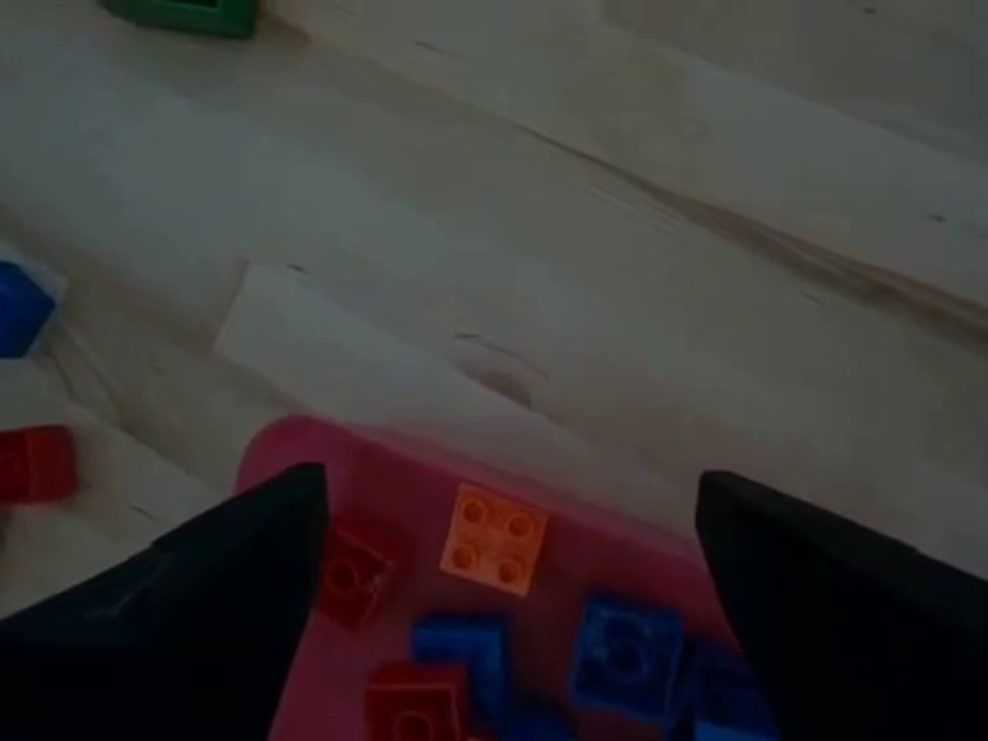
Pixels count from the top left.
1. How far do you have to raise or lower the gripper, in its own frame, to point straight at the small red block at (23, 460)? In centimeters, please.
Down by 7.4 cm
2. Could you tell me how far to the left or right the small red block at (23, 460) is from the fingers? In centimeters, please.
Left by 19.0 cm
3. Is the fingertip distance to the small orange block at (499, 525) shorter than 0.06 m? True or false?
False
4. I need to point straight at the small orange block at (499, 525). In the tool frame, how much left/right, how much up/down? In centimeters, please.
Right by 0.4 cm / down by 7.3 cm
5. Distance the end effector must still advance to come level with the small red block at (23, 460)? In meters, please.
0.149 m
